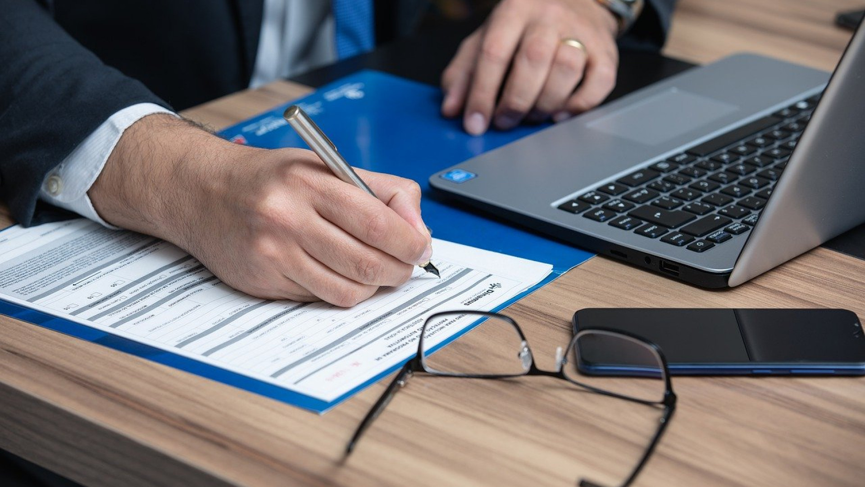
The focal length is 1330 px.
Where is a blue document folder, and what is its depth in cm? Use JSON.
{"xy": [409, 151], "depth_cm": 88.8}
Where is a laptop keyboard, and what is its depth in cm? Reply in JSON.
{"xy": [702, 186], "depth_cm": 78.0}
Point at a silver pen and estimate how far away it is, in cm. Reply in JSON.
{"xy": [330, 155], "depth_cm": 68.9}
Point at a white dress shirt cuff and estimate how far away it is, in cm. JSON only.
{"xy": [91, 162], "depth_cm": 78.3}
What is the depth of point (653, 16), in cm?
106.8
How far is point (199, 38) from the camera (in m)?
1.104
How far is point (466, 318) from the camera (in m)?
0.687
